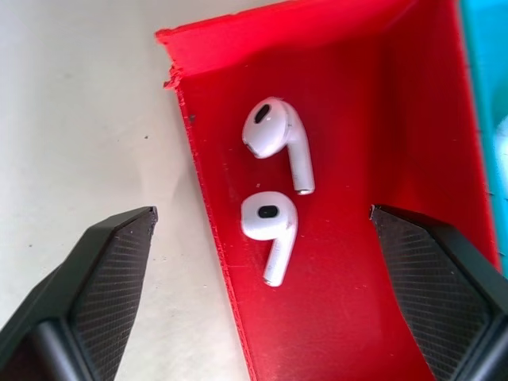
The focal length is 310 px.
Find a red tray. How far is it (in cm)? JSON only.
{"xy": [307, 325], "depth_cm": 12.7}
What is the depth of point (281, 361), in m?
0.128
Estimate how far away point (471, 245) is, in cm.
6.7
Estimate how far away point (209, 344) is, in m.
0.133
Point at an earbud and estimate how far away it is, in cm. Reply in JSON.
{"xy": [272, 127], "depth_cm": 10.8}
